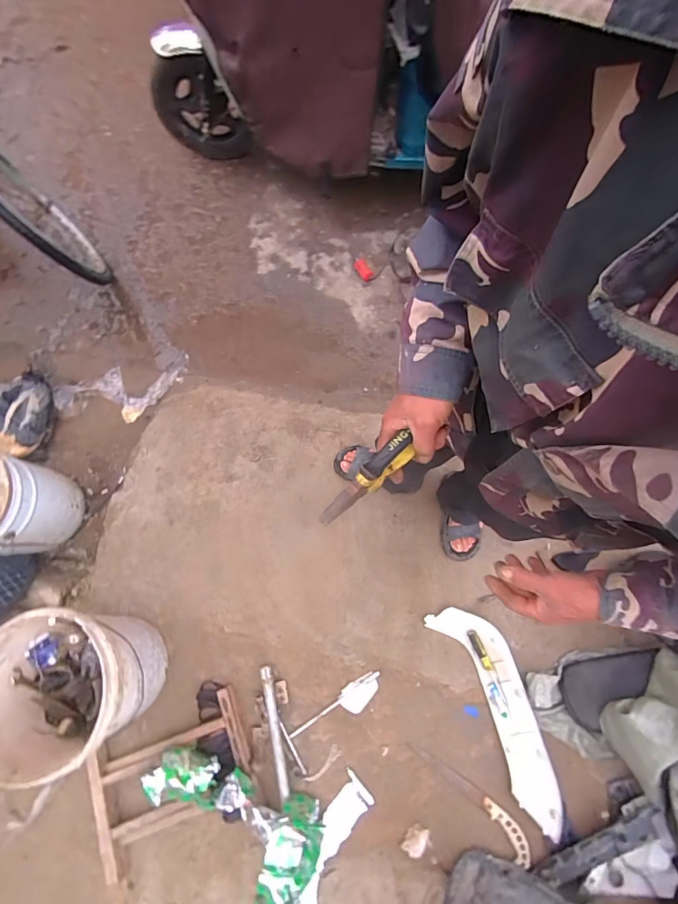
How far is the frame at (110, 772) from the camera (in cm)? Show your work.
Opposite edges: (229, 685), (107, 885)
True size ~ 58.0 cm
Size in the image = sqrt((229 - 107)**2 + (885 - 685)**2) = 234 px
Focal length ~ 420 px
Depth = focal length * true size / size in the image = 420 * 58.0 / 234 = 104.1 cm
